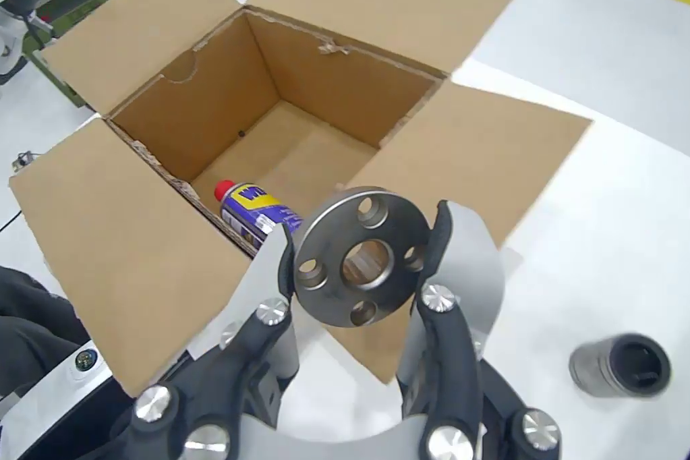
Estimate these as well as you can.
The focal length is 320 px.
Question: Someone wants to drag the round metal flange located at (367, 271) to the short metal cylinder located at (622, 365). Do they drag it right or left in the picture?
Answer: right

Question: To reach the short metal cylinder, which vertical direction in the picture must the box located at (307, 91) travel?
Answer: down

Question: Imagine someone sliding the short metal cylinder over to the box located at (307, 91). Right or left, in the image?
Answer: left

